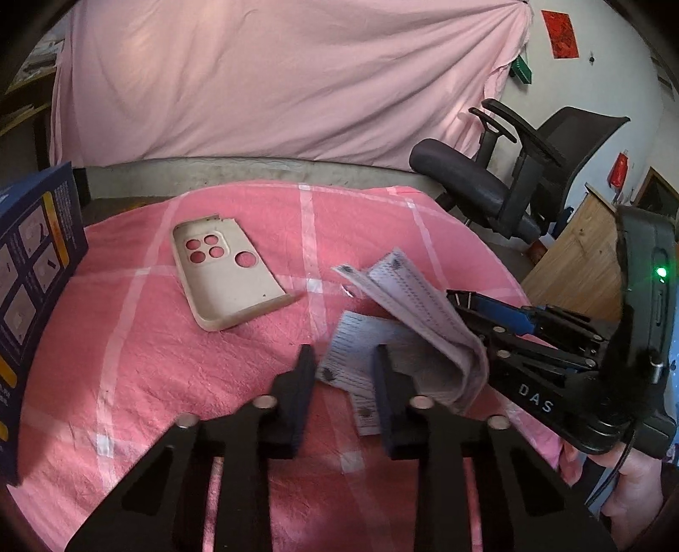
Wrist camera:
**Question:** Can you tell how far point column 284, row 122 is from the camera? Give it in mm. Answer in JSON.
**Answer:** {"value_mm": 817}

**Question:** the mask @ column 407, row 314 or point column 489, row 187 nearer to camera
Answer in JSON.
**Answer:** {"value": "mask @ column 407, row 314"}

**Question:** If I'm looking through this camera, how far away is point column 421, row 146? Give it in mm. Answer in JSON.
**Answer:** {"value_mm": 692}

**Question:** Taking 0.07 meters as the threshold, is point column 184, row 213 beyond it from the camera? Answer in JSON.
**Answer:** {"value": true}

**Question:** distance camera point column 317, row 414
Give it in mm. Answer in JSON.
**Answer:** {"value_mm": 101}

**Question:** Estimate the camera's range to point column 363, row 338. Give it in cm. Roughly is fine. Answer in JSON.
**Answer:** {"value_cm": 13}

